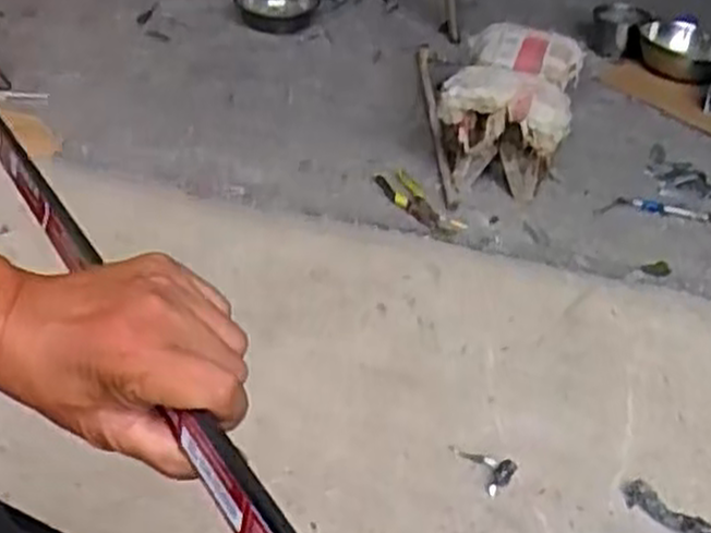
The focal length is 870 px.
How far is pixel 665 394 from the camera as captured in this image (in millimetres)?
1093

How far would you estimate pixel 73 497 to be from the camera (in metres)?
1.016

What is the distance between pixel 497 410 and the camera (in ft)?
3.516

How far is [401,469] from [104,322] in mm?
648

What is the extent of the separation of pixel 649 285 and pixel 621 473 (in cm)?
41.6

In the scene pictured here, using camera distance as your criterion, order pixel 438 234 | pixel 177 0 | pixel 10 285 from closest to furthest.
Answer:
1. pixel 10 285
2. pixel 438 234
3. pixel 177 0

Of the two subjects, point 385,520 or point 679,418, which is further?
point 679,418

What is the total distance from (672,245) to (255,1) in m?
1.289

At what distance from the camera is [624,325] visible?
1203 mm

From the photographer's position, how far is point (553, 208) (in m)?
1.545

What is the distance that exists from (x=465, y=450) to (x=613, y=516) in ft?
0.606

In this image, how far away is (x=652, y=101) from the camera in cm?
193.2

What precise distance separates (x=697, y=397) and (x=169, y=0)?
6.596ft

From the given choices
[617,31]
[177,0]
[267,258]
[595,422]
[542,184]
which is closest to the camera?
[595,422]

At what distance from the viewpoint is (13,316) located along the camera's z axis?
1.414 ft

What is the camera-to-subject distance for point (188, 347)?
0.411 m

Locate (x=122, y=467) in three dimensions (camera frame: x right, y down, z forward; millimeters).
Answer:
(-276, 240, 1048)

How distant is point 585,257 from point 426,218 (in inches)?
10.82

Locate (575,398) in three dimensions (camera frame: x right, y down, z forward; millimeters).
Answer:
(281, 168, 1087)

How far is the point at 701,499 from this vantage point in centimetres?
96.8

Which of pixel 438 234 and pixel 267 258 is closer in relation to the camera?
pixel 267 258

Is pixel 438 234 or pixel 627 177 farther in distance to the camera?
pixel 627 177

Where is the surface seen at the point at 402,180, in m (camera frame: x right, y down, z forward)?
(0.085, -0.149, 1.529)
